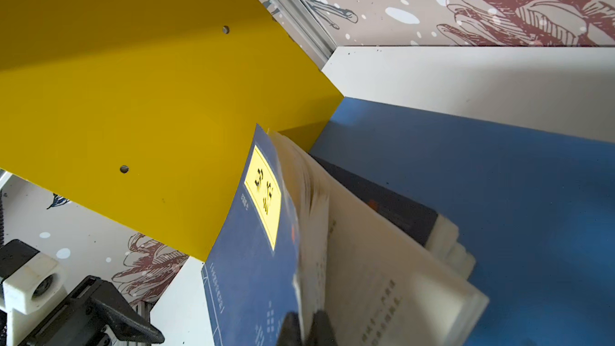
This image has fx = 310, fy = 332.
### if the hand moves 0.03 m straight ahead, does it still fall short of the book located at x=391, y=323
nope

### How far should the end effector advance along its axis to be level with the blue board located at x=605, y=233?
Around 3.6 cm forward.

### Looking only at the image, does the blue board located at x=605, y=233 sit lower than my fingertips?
Nope.

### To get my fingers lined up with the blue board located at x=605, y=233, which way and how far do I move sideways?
For the blue board located at x=605, y=233: 12.4 cm to the right.

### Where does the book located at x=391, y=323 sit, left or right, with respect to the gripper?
right

